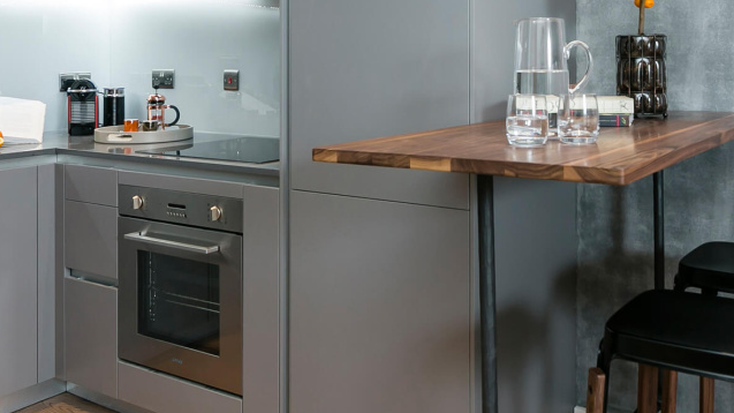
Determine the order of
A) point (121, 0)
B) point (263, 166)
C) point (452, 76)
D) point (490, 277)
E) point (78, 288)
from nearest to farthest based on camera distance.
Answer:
point (490, 277) < point (452, 76) < point (263, 166) < point (78, 288) < point (121, 0)

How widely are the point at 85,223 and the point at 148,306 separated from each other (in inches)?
15.1

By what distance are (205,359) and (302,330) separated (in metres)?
0.43

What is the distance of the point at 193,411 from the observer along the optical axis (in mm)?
2573

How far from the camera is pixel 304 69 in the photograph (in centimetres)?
219

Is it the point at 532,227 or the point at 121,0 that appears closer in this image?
the point at 532,227

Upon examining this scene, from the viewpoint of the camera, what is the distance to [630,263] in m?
2.34

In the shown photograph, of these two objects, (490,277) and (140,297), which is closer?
(490,277)

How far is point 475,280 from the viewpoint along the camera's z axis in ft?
6.26

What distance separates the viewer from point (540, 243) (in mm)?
2184

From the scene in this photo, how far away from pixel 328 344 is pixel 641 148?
45.7 inches

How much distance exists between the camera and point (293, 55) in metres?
2.22

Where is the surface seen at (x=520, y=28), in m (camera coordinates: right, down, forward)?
(0.30, -0.35, 1.52)

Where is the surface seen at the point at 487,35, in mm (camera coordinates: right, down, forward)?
(306, -432, 1958)

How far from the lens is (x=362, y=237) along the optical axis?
2.10 meters

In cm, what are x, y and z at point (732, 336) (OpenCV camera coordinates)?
(62, 22, 133)

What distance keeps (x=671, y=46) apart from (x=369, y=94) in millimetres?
882

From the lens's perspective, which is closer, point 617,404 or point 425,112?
point 425,112

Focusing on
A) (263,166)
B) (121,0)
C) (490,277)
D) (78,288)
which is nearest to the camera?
(490,277)

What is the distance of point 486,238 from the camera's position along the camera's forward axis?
151 centimetres

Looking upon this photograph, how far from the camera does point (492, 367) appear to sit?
1.55 metres

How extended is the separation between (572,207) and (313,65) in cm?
89

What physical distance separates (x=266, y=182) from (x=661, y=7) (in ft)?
4.09
